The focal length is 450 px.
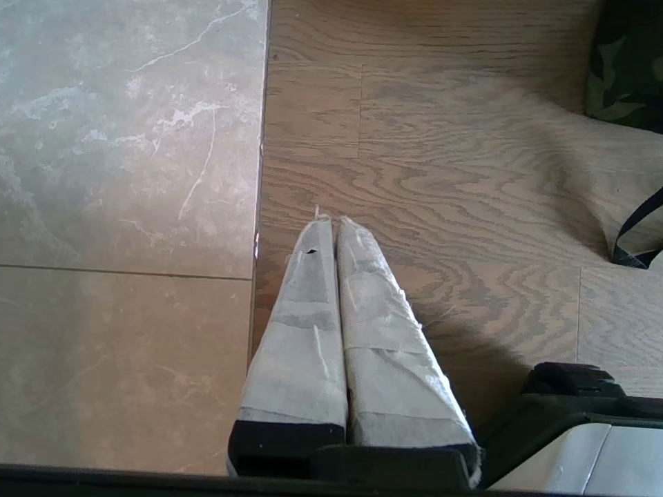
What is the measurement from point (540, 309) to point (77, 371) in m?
0.625

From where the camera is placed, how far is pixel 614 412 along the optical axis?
384mm

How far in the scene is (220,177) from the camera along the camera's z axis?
0.586 meters

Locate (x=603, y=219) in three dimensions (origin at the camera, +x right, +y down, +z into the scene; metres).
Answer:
(0.365, -0.039, 0.630)

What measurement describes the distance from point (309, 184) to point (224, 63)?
0.202m

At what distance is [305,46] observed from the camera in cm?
60.4

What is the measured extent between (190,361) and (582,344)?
525mm

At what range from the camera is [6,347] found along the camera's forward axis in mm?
553

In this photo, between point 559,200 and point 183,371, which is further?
point 559,200

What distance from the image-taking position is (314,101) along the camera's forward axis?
0.603 meters

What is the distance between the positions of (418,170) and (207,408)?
42.3 centimetres

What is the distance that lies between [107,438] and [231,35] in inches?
22.29

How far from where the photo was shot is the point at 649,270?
0.633 m

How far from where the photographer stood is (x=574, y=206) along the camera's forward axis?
628 millimetres

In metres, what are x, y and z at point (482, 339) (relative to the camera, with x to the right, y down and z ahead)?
(0.201, 0.123, 0.612)

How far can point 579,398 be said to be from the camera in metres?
0.427

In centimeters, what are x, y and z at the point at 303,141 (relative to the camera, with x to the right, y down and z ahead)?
(-3.8, -14.3, 59.9)

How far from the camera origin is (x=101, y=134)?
573 millimetres

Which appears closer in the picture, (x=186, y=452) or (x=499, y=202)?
(x=186, y=452)

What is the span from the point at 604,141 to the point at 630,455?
16.93 inches
